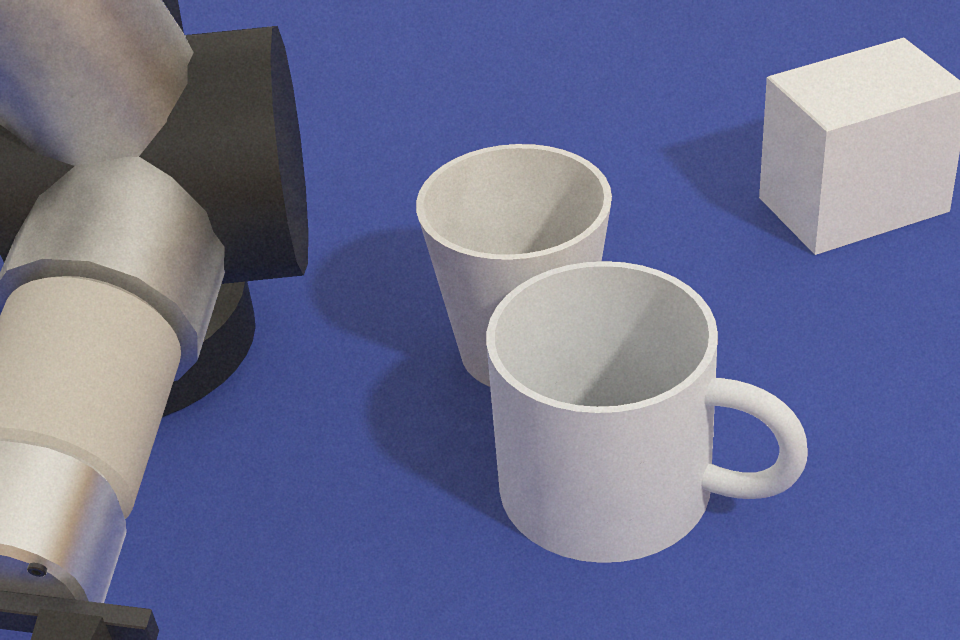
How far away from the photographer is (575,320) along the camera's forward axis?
58.7 centimetres

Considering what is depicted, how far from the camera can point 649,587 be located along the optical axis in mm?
549

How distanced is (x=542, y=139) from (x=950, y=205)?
207 millimetres

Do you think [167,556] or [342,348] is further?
[342,348]

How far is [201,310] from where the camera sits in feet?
1.512

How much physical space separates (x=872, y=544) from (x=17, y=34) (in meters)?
0.348

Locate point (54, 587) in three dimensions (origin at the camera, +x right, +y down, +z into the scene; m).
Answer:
(-0.112, 0.070, 0.394)

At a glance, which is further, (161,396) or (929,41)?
(929,41)

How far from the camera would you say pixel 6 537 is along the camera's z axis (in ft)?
1.261

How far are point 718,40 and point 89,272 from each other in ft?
1.620

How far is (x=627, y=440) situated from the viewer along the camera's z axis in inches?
20.43

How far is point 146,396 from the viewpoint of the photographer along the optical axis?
0.434 m

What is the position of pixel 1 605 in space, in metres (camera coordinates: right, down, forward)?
(-0.127, 0.076, 0.397)

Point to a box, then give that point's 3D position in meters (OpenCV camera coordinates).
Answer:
(860, 144), at (0.167, -0.077, 0.658)

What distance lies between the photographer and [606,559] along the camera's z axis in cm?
55.9

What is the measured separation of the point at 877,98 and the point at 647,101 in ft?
0.538

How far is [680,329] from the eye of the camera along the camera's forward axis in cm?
57.0
